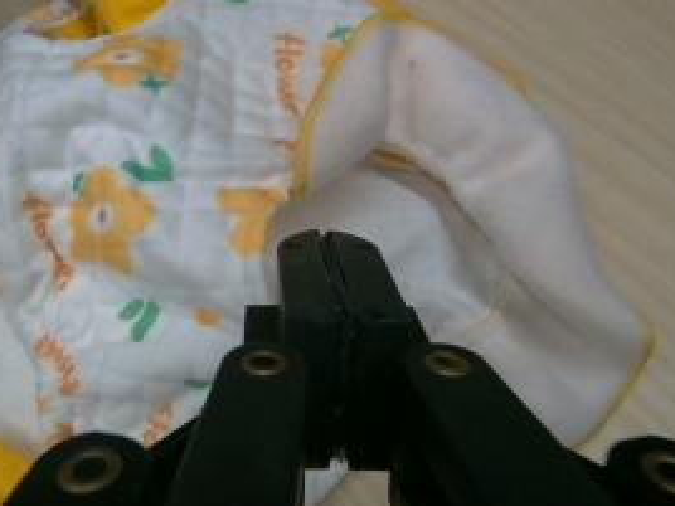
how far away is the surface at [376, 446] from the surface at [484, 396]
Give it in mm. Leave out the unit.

19

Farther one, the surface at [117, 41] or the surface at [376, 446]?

surface at [117, 41]

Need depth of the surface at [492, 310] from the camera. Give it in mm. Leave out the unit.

169

